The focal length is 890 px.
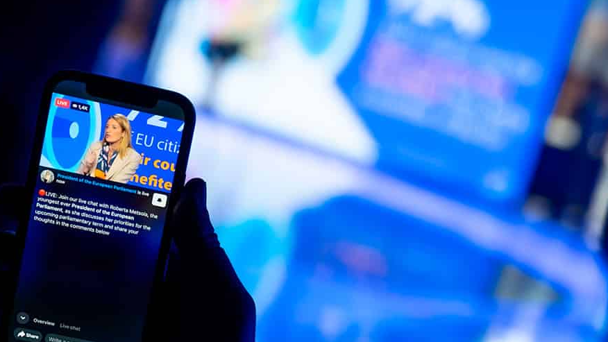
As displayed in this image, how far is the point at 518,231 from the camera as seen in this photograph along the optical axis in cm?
337

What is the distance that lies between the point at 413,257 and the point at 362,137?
102 cm

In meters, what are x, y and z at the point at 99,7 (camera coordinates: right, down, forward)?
(-0.10, -0.08, 0.47)

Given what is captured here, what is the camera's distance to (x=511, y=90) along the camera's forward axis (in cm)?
347

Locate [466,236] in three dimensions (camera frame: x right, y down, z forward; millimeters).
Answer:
(547, 218, 2964)

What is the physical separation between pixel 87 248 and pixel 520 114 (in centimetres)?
325

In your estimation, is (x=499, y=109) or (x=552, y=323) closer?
(x=552, y=323)

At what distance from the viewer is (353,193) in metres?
2.68

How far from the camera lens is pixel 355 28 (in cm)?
332

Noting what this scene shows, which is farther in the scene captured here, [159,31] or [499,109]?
[499,109]

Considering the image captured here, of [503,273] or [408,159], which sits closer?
[503,273]

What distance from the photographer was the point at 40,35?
1.52 ft

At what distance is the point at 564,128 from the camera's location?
11.6 feet

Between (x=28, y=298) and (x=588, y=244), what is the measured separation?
2937 mm

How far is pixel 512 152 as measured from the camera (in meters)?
3.46

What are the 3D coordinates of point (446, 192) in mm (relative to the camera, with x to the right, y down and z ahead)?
(561, 82, 3490)

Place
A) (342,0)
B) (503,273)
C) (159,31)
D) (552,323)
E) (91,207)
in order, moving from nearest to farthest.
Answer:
(91,207) → (159,31) → (552,323) → (503,273) → (342,0)

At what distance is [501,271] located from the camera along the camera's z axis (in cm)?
260

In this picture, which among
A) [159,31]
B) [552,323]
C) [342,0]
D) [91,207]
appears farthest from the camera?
[342,0]

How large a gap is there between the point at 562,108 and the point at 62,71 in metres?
3.41

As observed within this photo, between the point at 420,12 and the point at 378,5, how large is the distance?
16cm

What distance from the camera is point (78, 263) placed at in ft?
1.19

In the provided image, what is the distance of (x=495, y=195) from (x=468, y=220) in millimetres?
309
